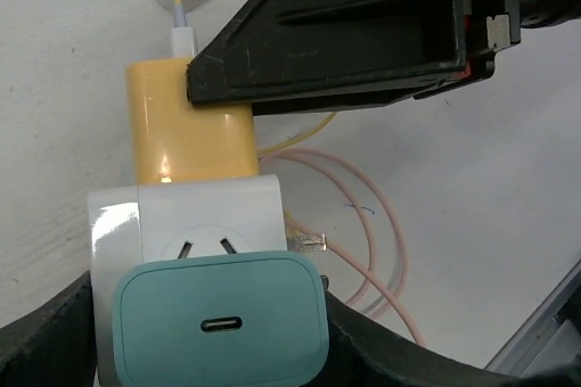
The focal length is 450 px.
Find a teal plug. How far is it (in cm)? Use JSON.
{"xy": [229, 326], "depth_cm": 8.9}
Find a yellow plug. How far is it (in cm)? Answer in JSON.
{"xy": [183, 143], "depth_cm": 14.4}
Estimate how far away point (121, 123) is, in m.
0.260
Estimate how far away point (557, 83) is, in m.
0.412
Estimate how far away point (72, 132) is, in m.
0.249
